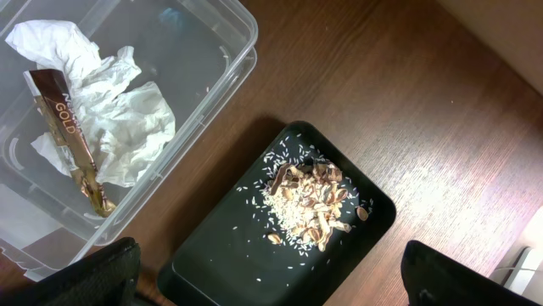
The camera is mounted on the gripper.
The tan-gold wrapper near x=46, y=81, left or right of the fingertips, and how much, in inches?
9 left
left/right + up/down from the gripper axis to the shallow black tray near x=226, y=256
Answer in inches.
2 left and 8 down
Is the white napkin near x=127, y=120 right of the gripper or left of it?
left
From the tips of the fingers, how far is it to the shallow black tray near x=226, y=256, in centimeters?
30
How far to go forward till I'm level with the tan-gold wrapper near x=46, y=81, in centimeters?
21
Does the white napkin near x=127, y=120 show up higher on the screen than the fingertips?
yes
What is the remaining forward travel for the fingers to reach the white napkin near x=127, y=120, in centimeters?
24
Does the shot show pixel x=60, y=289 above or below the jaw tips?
below
